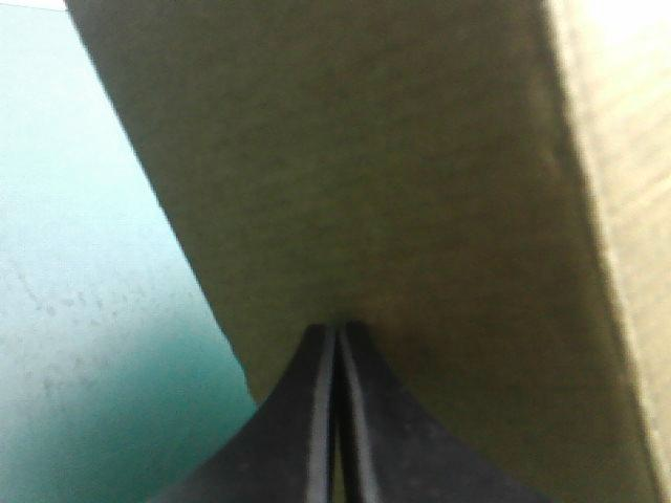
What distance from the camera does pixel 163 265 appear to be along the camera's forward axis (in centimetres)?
39.6

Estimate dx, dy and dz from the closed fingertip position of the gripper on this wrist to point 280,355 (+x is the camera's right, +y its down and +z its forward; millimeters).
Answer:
(-16, 5, 23)

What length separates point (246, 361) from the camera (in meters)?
0.15

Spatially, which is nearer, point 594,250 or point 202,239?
point 594,250

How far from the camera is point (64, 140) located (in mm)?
400

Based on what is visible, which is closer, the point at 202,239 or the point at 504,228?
the point at 504,228

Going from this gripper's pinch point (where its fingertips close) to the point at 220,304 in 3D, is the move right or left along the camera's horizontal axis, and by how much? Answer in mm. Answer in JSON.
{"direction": "left", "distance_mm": 33}

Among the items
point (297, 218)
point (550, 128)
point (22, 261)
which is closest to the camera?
point (550, 128)

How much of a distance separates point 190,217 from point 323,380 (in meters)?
0.07

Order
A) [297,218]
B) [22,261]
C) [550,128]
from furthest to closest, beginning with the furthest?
[22,261] → [297,218] → [550,128]

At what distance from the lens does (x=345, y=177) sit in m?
0.11

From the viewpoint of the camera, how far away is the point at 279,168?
0.12m

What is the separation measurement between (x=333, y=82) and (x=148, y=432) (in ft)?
0.98

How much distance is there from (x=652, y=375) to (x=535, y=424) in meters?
0.02

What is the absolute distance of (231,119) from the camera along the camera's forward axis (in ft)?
0.38

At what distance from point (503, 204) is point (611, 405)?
0.04m

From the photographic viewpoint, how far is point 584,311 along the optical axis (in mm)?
90

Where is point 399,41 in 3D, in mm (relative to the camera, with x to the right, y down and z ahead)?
(12, -31, 89)

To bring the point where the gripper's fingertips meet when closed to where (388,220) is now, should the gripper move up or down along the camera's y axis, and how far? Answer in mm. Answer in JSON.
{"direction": "up", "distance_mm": 33}

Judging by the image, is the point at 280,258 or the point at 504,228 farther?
the point at 280,258

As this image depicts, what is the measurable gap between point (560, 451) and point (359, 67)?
0.09 metres

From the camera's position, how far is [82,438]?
1.003 ft

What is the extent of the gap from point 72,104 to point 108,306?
17.3cm

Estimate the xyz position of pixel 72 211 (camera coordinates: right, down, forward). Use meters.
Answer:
(-0.186, -0.010, 0.377)

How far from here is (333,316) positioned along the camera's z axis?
124mm

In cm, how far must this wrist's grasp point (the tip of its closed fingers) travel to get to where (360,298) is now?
1.6

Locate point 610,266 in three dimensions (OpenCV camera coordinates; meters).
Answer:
(0.046, 0.007, 0.086)
